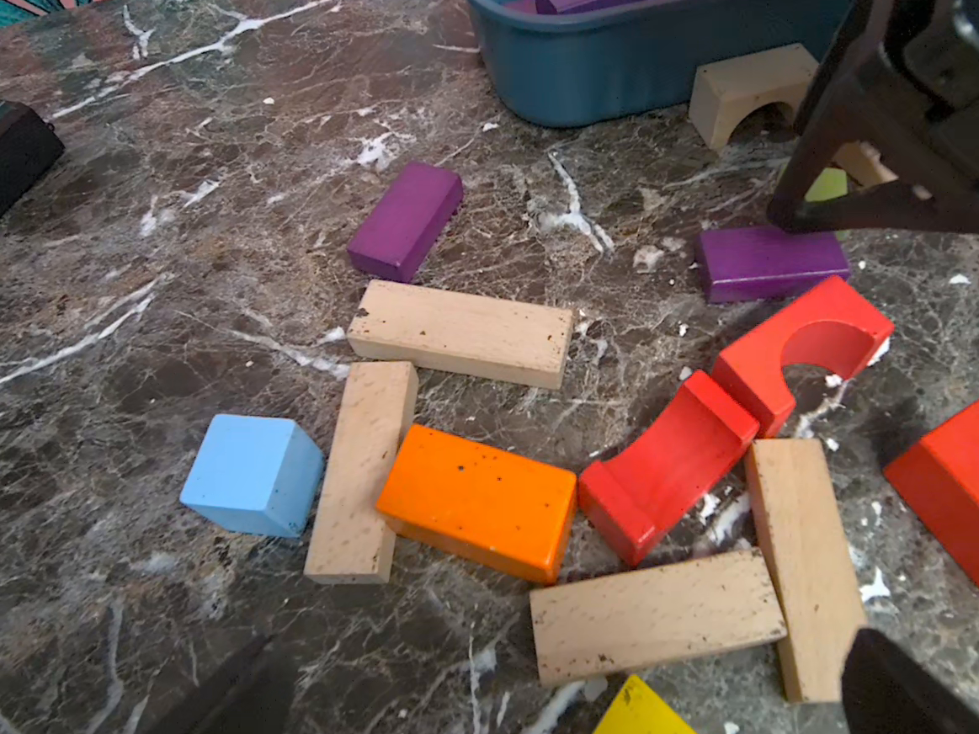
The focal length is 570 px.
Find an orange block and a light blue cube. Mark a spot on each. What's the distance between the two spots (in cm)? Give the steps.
Orange block: at (473, 499), depth ≈ 17.8 cm
Light blue cube: at (260, 461), depth ≈ 18.6 cm
Gap across the image ≈ 7.2 cm
Depth gap = 18.6 - 17.8 = 0.8 cm
Straight-line distance = √(gap across the image² + depth gap²) = √(7.2² + 0.8²) = 7.2 cm
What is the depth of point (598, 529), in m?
0.19
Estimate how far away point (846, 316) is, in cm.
20.9
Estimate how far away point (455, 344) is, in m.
0.23
